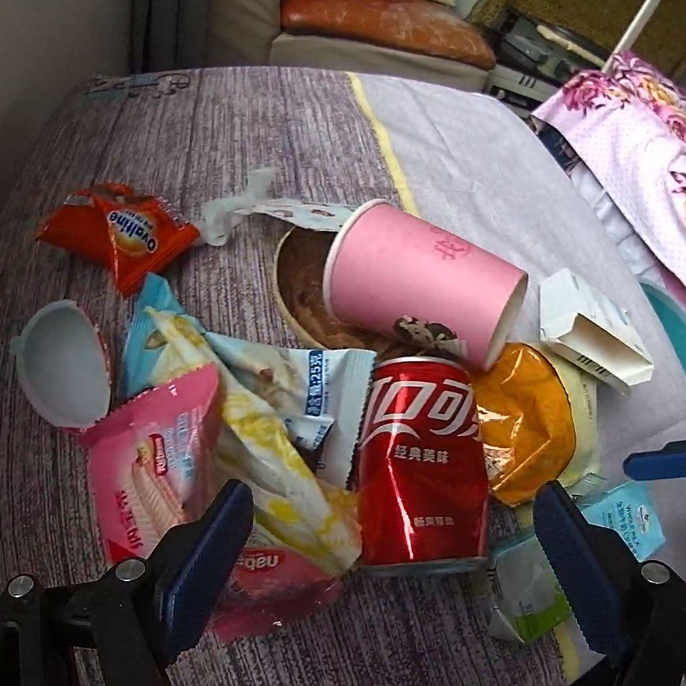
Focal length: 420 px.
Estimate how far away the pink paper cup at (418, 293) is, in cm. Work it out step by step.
Physical span ≈ 5.7 cm
Edge pixels: (398, 338), (447, 231)
Apparent span = sqrt((447 - 398)^2 + (338 - 231)^2) = 118 px
Distance from the camera = focal length * physical span / apparent span = 420 * 5.7 / 118 = 20.3 cm
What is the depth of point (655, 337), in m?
0.35
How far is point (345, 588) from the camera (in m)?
0.18
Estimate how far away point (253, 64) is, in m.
0.81
